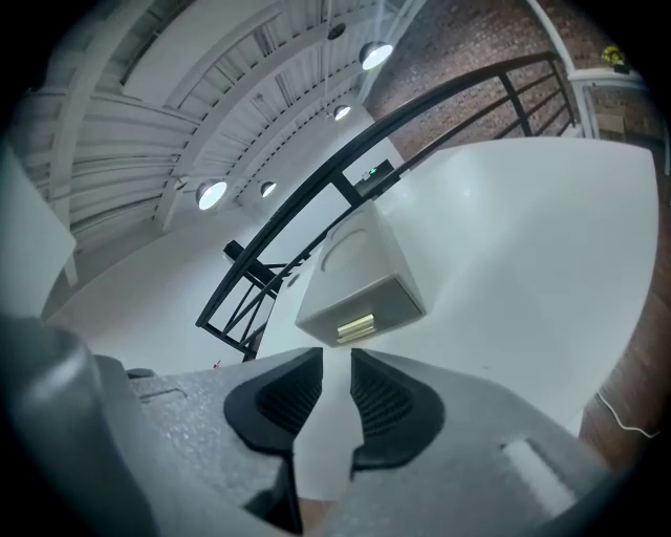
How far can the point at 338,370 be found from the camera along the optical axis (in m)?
0.16

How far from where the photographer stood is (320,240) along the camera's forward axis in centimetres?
76.3

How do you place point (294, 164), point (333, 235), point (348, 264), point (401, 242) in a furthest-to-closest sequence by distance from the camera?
1. point (294, 164)
2. point (333, 235)
3. point (401, 242)
4. point (348, 264)

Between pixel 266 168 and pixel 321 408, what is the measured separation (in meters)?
5.25

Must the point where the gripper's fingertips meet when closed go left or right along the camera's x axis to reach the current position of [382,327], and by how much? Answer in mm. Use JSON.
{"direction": "right", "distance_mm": 51}

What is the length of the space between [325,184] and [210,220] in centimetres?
365.6

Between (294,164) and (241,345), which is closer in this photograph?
(241,345)

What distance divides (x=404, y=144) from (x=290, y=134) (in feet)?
10.88

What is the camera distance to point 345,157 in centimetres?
57.4

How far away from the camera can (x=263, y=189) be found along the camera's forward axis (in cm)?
354.9

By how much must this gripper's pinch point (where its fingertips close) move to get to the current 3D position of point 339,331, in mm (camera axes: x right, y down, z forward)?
(10, 7, 33)

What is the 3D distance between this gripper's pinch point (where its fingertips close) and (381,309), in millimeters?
52

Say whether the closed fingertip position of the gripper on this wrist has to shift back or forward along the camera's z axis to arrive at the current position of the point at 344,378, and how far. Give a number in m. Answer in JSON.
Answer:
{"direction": "forward", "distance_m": 0.040}

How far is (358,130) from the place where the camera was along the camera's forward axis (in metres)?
3.90

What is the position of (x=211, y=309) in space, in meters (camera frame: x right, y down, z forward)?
(-0.826, 0.284, 0.868)

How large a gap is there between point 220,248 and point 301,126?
393.8 cm

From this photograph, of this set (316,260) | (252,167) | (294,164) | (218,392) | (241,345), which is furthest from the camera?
(294,164)

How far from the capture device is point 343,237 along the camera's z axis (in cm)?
24.1

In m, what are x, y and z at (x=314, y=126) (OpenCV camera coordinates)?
(-0.642, -4.052, 3.650)

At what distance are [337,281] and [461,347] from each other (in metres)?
0.12

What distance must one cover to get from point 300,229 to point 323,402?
181.01 inches

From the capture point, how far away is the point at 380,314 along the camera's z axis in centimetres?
13.1

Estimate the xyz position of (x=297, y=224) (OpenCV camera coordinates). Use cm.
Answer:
(-112.2, -120.8, 438.9)

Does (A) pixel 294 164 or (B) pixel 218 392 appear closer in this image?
(B) pixel 218 392

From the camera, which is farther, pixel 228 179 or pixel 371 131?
pixel 228 179

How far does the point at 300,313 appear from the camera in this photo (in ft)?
0.53

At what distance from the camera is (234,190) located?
3630mm
